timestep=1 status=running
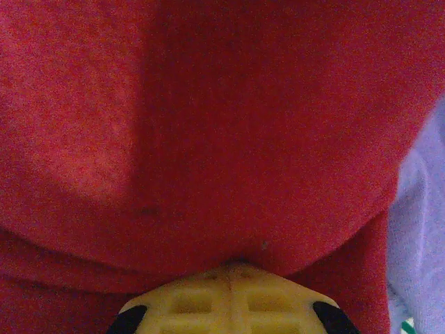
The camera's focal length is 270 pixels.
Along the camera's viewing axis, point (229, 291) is 6.8 cm out.
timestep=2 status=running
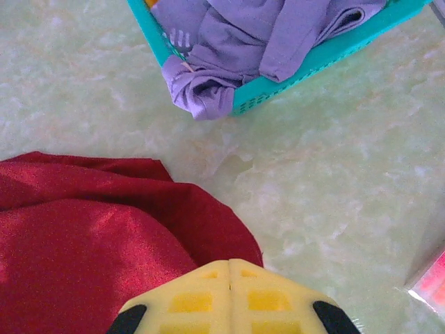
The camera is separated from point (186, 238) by 28.9 cm.
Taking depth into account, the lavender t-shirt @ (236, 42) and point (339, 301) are 26.2 cm apart.
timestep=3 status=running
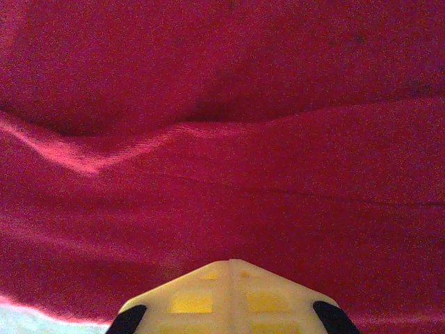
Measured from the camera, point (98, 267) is 12.7 cm away.
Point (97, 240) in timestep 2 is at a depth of 29.0 cm.
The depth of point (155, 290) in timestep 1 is 7.0 cm.
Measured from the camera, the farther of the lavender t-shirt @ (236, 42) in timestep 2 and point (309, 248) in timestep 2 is point (309, 248) in timestep 2.
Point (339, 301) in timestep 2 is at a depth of 26.2 cm.
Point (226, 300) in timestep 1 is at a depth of 6.5 cm.
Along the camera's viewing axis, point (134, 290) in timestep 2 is 27.1 cm out.
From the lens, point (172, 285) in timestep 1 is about 7.3 cm away.
